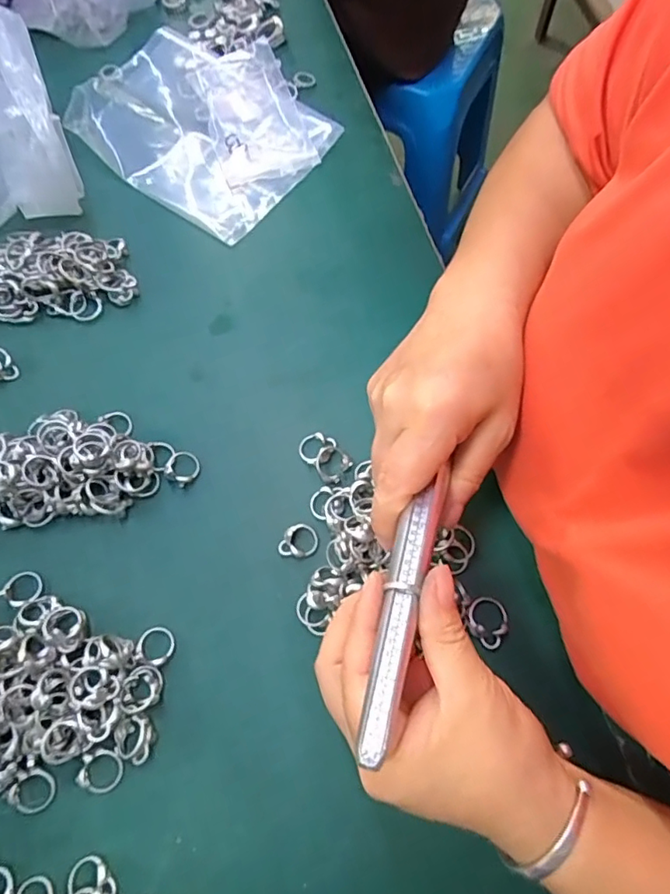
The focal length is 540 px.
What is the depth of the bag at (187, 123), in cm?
47.4
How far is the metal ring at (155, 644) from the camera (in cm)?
31.2
